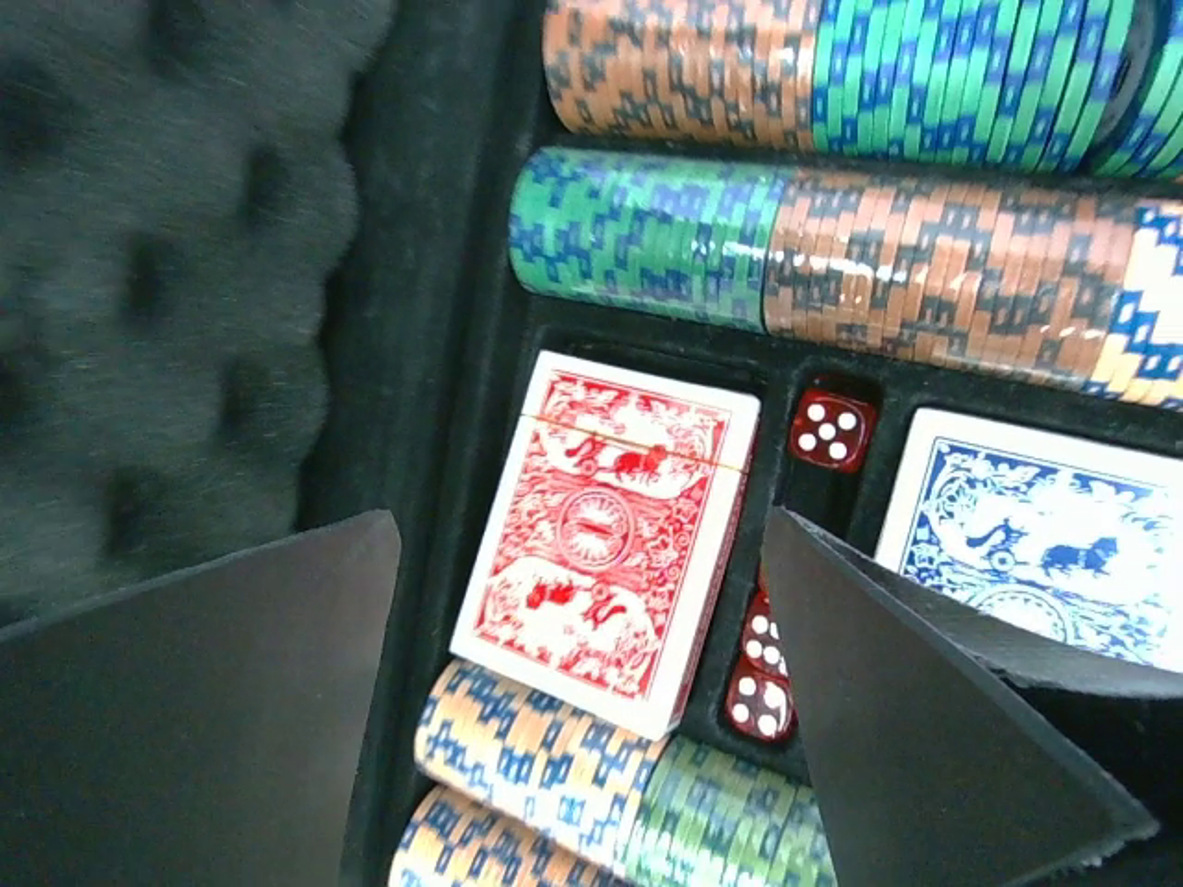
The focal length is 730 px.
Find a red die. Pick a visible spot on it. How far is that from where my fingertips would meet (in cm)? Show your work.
Where the fingertips would meet: pixel (577, 531), depth ≈ 14.9 cm
Red die: pixel (832, 424), depth ≈ 17.9 cm
Forward = object depth − fingertip depth = 17.9 − 14.9 = 3.0 cm
Right of the fingertips ≈ 6.3 cm
Down from the fingertips ≈ -2.3 cm
Total distance = √(forward² + right² + down²) = √(3.0² + 6.3² + (-2.3)²) = 7.3 cm
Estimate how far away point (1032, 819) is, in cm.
6.3
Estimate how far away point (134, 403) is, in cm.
15.1
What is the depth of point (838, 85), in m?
0.156
